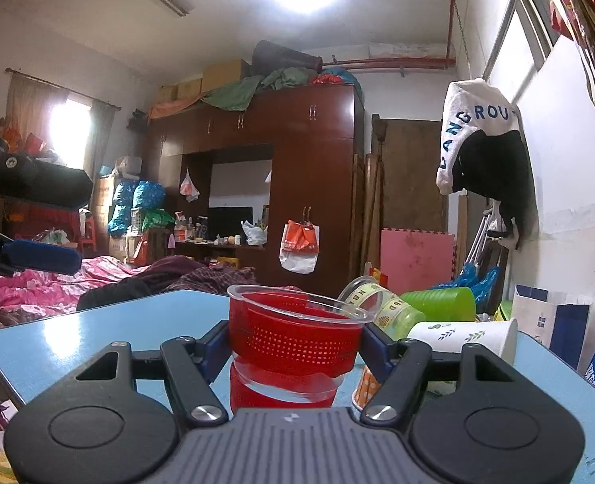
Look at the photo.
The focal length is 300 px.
**Question:** Which one is closer to the lens, the spot at pixel column 449, row 163 or the spot at pixel column 443, row 219, in this image?
1: the spot at pixel column 443, row 219 2: the spot at pixel column 449, row 163
**Answer:** 2

**Question:** i need the depth for the spot at pixel column 129, row 73
1: 7.36 m 2: 3.44 m
**Answer:** 2

**Question:** Camera-wise, the spot at pixel column 204, row 98 or the spot at pixel column 350, row 259, which is closer?
1: the spot at pixel column 204, row 98 2: the spot at pixel column 350, row 259
**Answer:** 2

